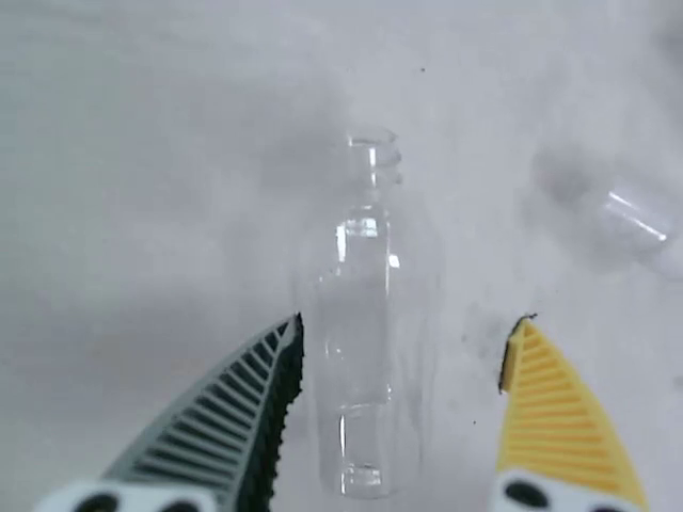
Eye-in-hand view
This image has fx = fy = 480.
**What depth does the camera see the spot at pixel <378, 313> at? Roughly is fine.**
~6 in

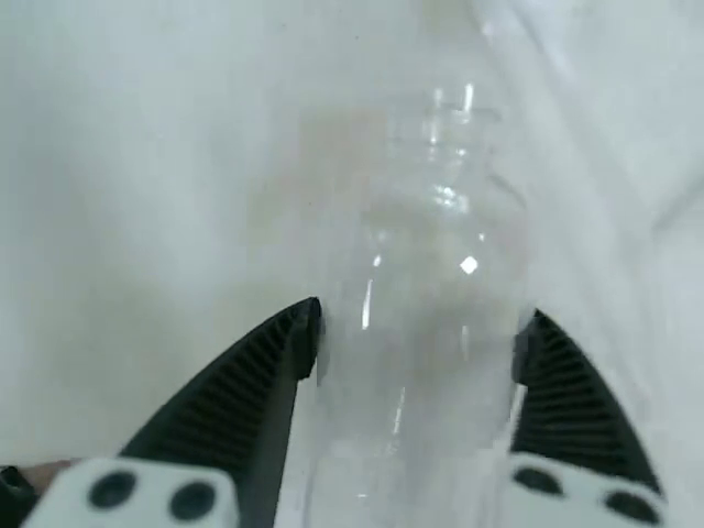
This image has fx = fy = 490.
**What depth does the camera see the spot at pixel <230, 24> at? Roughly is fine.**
~6 in

